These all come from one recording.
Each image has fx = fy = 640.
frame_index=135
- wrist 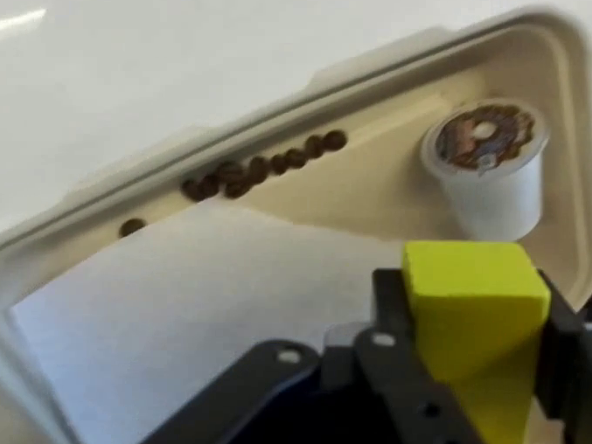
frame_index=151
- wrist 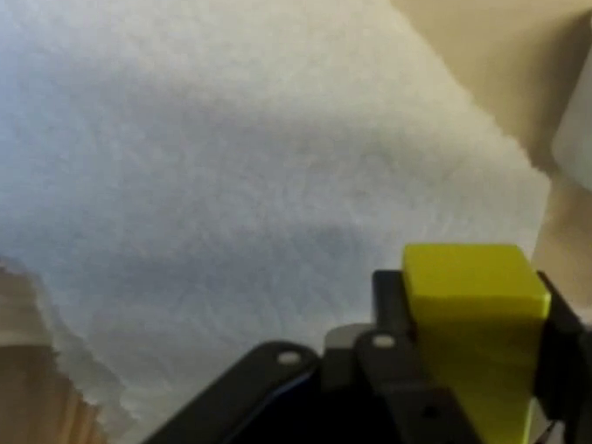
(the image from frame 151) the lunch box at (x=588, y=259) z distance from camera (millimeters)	234
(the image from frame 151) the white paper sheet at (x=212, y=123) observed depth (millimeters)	179
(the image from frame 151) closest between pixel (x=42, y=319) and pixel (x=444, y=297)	pixel (x=444, y=297)
